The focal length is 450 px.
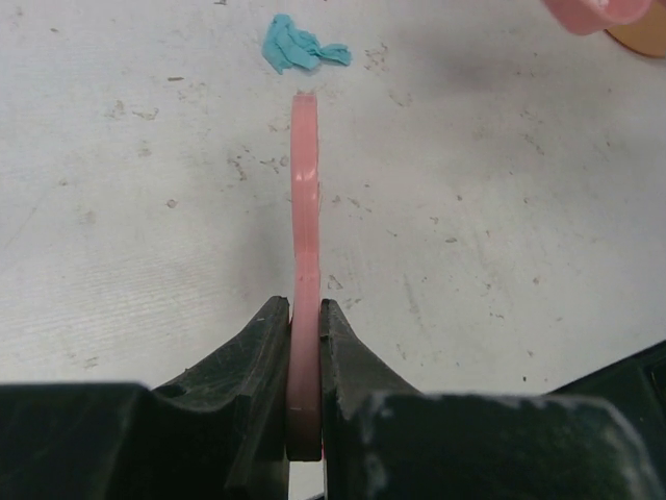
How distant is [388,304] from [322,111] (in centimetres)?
18.2

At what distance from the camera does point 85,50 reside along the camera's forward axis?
1.161 ft

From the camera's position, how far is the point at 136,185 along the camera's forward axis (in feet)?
1.117

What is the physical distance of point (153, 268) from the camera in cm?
33.0

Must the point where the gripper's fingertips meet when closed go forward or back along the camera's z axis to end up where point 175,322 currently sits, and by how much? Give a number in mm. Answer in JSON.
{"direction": "forward", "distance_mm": 176}

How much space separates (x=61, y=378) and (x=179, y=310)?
8.7 centimetres

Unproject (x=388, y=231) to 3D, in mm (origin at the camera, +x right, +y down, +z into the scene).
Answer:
(49, -16, 399)

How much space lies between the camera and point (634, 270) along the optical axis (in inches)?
18.87

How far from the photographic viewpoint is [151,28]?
376 mm

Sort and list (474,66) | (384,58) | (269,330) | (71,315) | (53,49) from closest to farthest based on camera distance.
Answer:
(269,330), (71,315), (53,49), (384,58), (474,66)

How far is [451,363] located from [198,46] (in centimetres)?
34.8

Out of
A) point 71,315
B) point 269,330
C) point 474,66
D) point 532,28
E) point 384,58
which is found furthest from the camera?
point 532,28

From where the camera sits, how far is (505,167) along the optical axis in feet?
1.508

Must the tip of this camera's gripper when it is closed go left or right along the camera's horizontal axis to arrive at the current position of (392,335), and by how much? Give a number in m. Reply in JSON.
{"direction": "right", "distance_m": 0.059}

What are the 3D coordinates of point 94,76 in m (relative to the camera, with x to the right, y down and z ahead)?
(-0.190, -0.137, 0.351)

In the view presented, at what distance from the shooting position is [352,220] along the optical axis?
0.391 m

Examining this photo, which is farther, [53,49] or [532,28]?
[532,28]

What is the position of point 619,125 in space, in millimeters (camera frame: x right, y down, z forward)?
(333, -144, 529)

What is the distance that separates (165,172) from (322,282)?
0.497 ft

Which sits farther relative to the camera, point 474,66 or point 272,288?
point 474,66

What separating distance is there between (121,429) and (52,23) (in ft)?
1.404

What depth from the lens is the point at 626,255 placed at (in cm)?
48.1

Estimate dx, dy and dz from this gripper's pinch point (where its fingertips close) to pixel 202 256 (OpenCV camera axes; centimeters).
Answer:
(-9.1, -1.4, 19.4)

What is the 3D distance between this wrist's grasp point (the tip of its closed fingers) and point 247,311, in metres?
0.204

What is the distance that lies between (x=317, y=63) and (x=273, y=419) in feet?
1.266

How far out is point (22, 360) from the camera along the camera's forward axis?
289 mm

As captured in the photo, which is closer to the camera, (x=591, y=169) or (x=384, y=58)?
(x=384, y=58)
